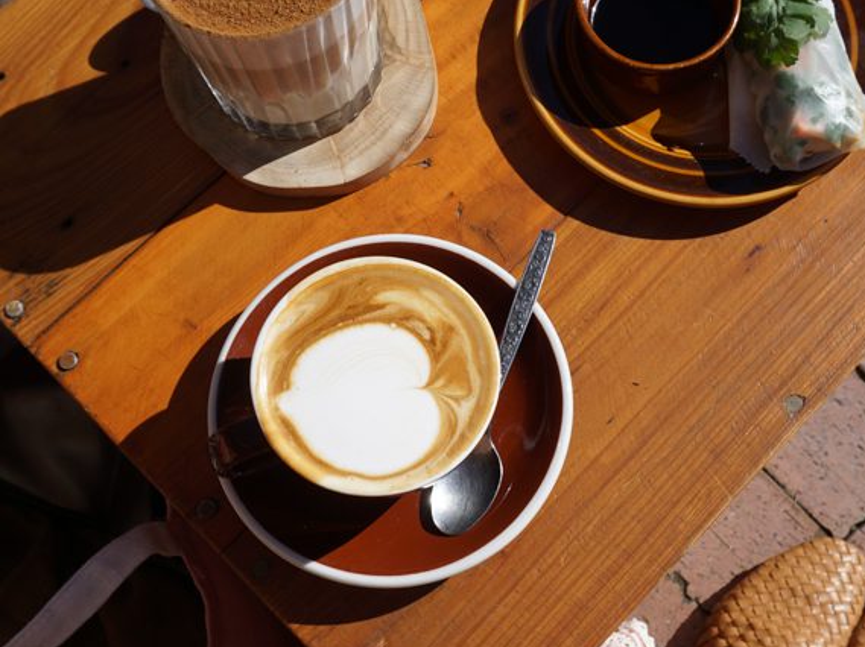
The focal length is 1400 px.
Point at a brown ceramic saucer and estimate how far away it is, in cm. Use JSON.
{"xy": [703, 116], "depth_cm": 63.4}
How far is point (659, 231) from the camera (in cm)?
63.9
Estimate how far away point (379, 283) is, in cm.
57.1
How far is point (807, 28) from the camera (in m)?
0.609
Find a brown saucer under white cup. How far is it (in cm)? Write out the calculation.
Pixel: (399, 518)
Endpoints: (234, 508), (566, 368)
Apparent size = sqrt((566 - 234)**2 + (508 - 368)**2) = 360 px
Actual size ~ 15.0 cm
Depth = focal length * actual size / apparent size = 1400 * 15.0 / 360 = 58.3 cm
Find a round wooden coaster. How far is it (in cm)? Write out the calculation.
Pixel: (350, 143)
Endpoints: (215, 158), (432, 50)
Apparent size = sqrt((432 - 215)**2 + (158 - 50)**2) = 242 px
Actual size ~ 11.0 cm
Depth = focal length * actual size / apparent size = 1400 * 11.0 / 242 = 63.6 cm
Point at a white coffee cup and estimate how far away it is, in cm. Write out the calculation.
Pixel: (373, 377)
Endpoints: (259, 413), (494, 337)
Apparent size = sqrt((494 - 259)**2 + (413 - 337)**2) = 247 px
Actual size ~ 9.9 cm
Depth = focal length * actual size / apparent size = 1400 * 9.9 / 247 = 56.1 cm
